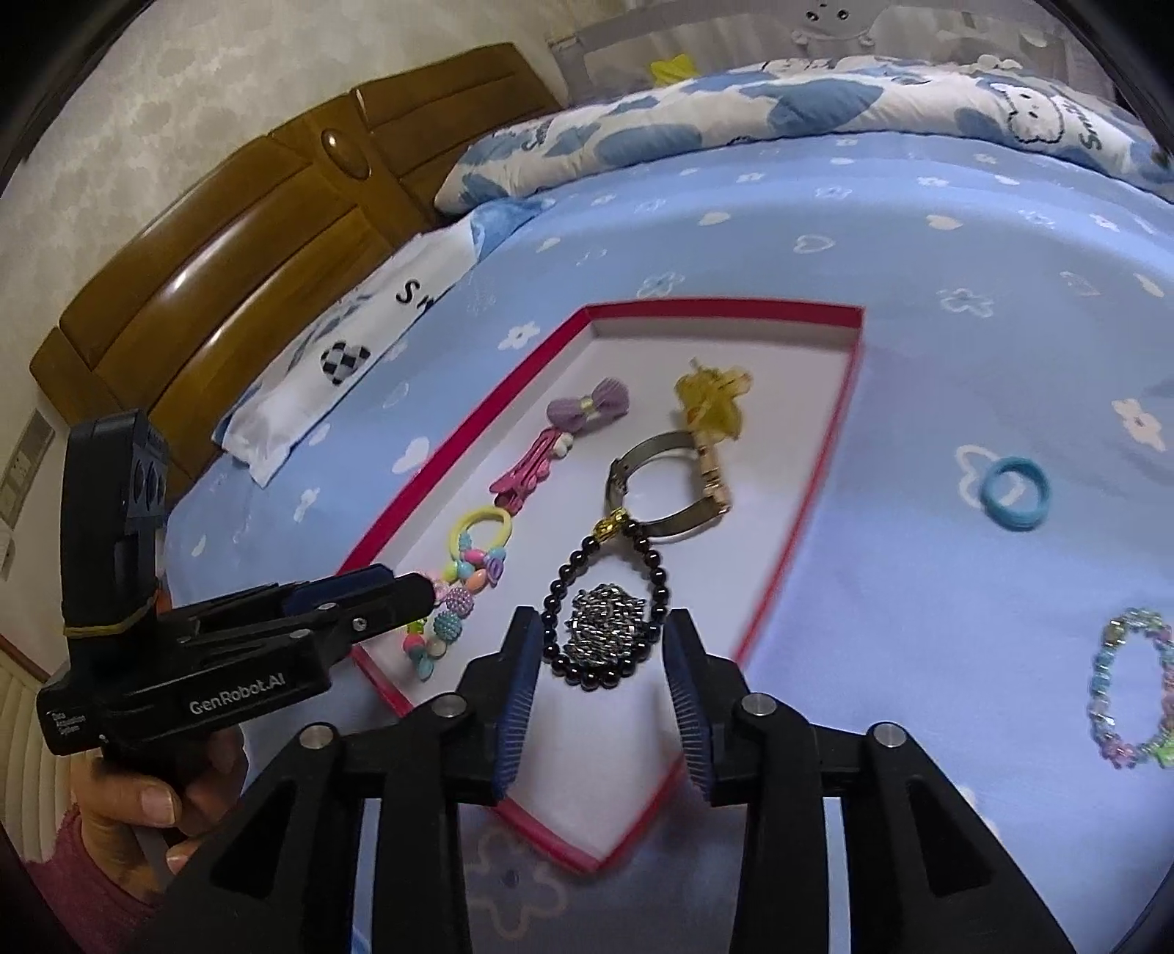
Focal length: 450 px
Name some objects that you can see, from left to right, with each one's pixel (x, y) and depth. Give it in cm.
yellow hair tie: [458, 542]; 23.5 cm
pink hair clip: [511, 490]; 23.5 cm
white tray with red rim: [596, 767]; 13.7 cm
silver metal chain: [604, 624]; 16.8 cm
black bead bracelet: [608, 661]; 15.6 cm
purple bow hair clip: [609, 401]; 24.7 cm
yellow hair claw: [707, 396]; 20.8 cm

